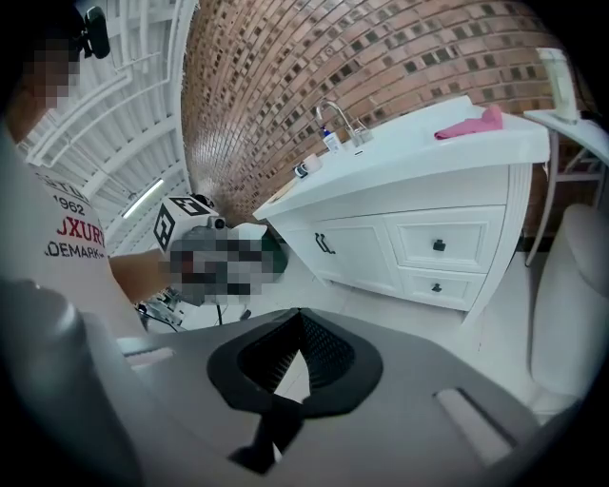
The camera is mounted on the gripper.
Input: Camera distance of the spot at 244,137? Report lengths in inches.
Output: Looks like 40.1in.
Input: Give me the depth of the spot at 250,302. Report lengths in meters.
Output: 1.551m or so.
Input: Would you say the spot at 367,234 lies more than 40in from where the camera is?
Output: no
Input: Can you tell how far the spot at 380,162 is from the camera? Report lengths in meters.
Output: About 0.243m.
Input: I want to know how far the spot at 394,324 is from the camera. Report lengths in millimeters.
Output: The depth is 631mm.
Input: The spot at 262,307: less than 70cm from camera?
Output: no
